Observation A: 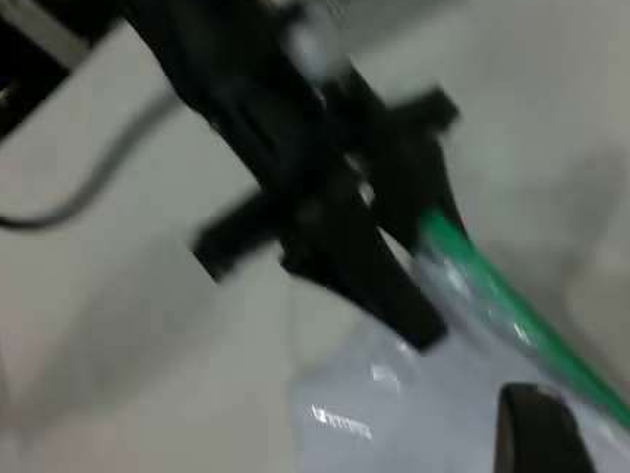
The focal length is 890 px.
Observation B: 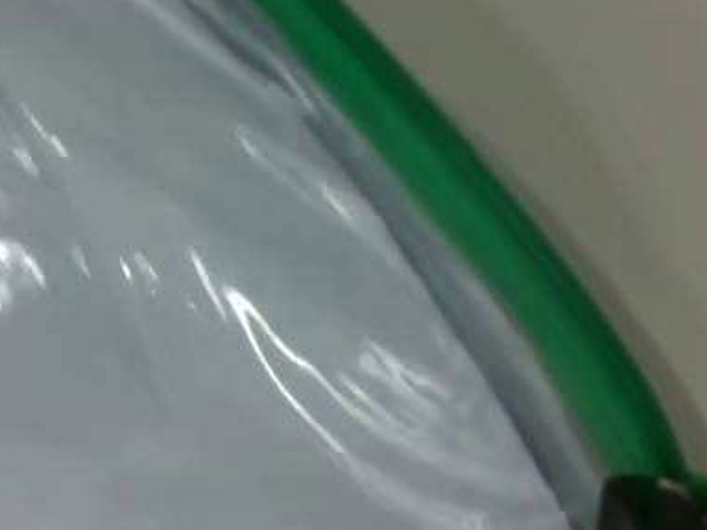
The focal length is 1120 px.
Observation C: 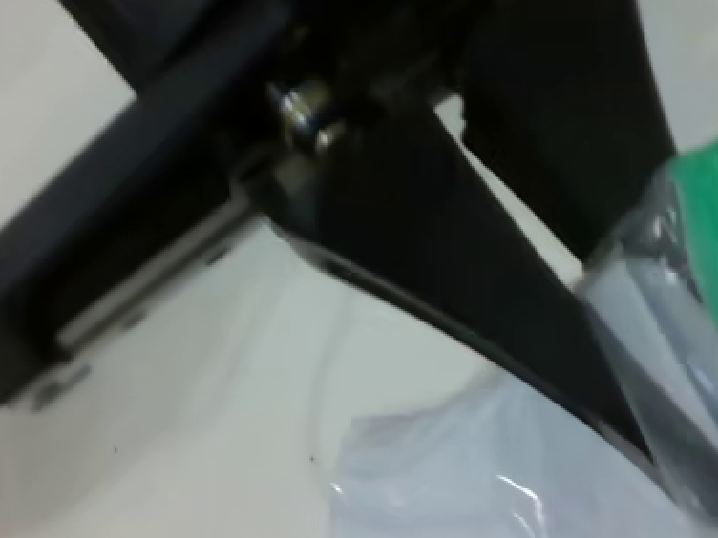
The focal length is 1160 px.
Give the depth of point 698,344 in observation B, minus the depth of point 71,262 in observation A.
-56.5 centimetres.

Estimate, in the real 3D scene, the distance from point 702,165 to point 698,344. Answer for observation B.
2.5 centimetres.

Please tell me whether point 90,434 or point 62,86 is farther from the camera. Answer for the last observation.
Point 62,86.

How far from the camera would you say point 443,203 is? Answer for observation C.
15.0 centimetres.

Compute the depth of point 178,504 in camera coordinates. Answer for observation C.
36.9 centimetres.

